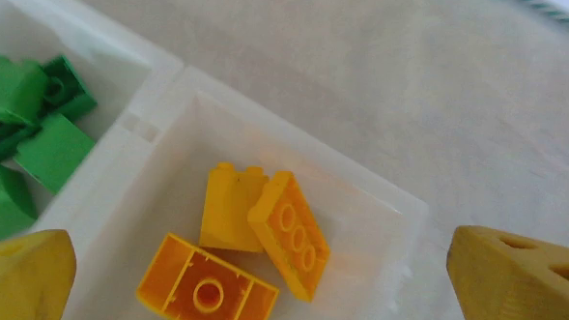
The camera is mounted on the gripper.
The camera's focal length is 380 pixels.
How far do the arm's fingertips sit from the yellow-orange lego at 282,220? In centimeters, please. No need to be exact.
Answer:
9 centimeters
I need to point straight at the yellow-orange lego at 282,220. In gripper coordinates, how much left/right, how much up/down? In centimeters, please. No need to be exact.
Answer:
1 centimeter right and 6 centimeters down
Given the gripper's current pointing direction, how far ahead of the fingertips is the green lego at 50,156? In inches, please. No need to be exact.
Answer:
4 inches
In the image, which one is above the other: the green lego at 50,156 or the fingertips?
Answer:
the green lego at 50,156
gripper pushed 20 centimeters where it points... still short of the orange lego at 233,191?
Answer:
no
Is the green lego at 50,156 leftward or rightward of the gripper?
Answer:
left
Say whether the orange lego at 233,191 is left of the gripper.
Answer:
yes
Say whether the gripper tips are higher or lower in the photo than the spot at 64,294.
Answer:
higher
